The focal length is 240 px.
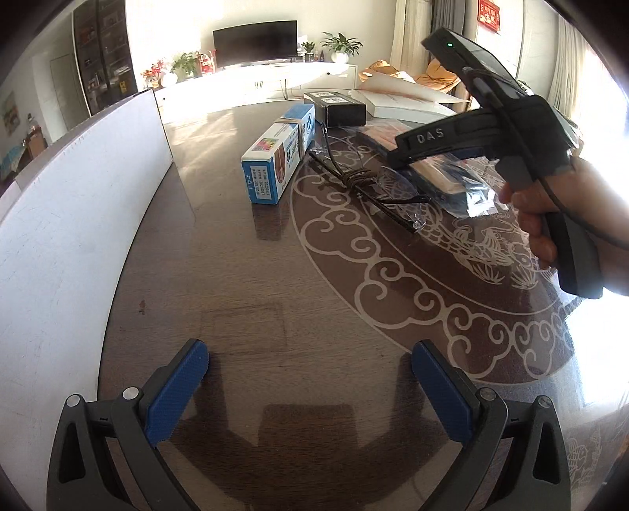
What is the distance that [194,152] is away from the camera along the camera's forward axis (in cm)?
24.7

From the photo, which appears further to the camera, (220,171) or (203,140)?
(203,140)

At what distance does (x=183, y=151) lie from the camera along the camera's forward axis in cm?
25.4

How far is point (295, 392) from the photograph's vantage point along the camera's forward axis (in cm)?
10.0

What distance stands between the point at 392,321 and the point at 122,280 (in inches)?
7.01

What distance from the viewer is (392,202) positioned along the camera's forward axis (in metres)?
0.177

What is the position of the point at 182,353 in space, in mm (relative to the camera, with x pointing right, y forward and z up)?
(-53, 88, -34)

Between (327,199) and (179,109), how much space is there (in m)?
2.853

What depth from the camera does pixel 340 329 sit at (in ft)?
0.390

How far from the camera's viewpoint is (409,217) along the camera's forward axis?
16.8 centimetres

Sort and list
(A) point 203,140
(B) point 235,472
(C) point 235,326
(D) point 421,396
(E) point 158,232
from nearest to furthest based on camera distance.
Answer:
(B) point 235,472 → (D) point 421,396 → (C) point 235,326 → (E) point 158,232 → (A) point 203,140

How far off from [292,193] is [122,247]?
0.459ft

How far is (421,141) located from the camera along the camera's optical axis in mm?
132

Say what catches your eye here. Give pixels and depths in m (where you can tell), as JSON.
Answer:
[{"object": "patterned table", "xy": [275, 283], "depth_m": 0.135}, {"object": "dark television", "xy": [254, 42]}]

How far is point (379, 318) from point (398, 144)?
125 mm

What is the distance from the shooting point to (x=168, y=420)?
0.062 m

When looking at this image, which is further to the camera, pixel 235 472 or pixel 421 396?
pixel 421 396

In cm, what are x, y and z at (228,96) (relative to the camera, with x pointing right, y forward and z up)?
(-83.3, 193.1, 183.3)
